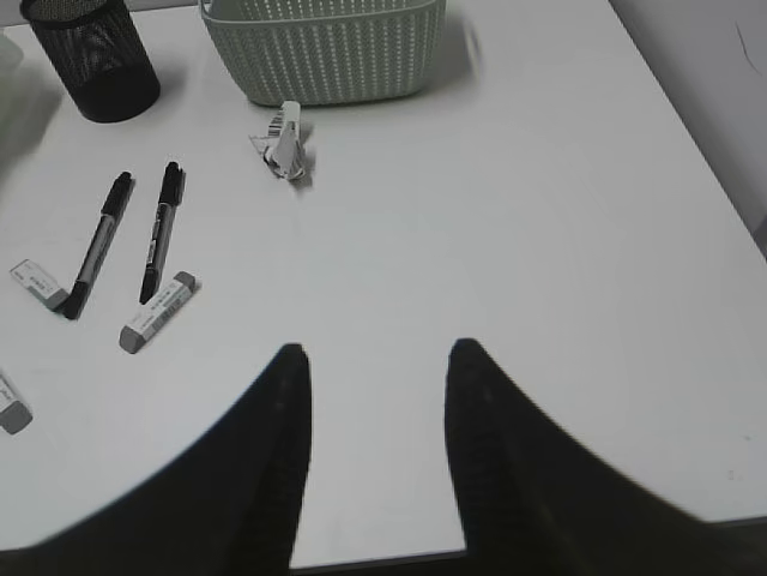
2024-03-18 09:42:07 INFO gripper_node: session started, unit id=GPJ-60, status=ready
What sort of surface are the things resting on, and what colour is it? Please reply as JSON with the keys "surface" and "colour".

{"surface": "tabletop", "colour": "white"}

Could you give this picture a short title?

Gripper over a stationery table

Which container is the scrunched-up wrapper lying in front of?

The woven-look basket

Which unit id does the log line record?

The log line records the unit id GPJ-60.

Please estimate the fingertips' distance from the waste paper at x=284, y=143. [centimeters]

Close to 35.7 cm.

